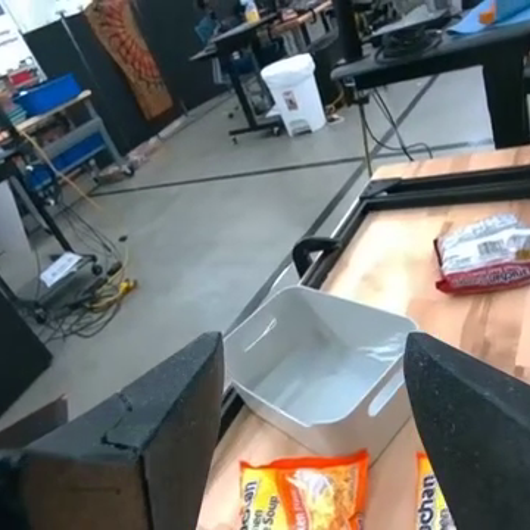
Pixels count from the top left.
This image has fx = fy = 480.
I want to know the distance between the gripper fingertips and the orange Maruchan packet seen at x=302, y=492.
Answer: 34 cm
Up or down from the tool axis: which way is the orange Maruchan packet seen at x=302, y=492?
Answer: down
